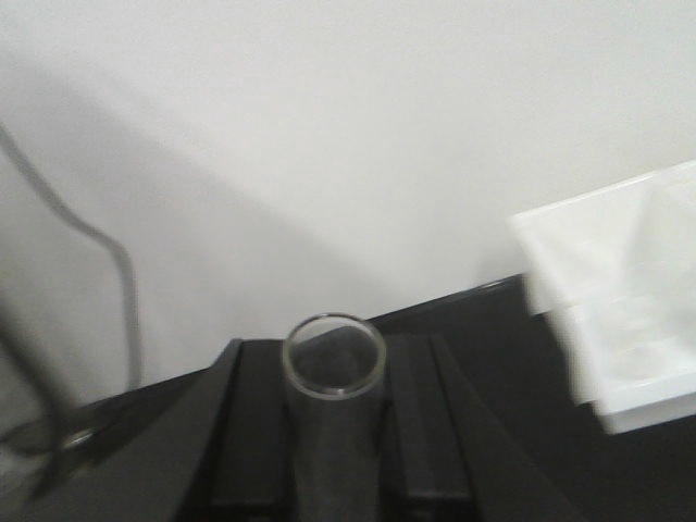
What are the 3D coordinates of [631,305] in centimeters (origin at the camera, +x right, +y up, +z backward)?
(29.3, -6.9, -55.4)

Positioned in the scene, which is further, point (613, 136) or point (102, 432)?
point (102, 432)

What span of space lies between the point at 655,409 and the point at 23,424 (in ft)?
2.111

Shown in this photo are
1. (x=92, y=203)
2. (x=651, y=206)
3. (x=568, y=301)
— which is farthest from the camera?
(x=92, y=203)

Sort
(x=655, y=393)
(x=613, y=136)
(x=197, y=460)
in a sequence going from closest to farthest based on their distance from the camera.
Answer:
(x=197, y=460), (x=655, y=393), (x=613, y=136)

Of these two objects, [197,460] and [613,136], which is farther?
[613,136]

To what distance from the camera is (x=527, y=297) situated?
0.662m

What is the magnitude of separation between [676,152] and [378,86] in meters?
0.351

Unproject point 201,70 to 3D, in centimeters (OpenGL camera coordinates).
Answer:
(-15.5, 18.6, -60.0)

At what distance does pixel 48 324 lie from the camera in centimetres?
74.3

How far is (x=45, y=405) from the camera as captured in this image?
0.594 meters

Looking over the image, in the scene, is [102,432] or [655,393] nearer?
[655,393]

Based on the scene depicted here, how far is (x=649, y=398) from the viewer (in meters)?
0.409

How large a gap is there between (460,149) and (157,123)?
1.162 feet

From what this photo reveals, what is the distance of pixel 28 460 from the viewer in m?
0.572

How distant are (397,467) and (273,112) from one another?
57.4 cm

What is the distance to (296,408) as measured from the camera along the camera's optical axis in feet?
0.293

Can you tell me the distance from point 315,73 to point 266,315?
0.330 m

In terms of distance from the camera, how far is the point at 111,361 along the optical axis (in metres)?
0.768

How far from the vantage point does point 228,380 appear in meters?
0.096

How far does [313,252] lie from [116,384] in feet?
1.173

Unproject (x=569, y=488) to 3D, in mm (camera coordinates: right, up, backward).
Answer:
(181, -201, -436)

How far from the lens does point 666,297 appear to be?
531mm
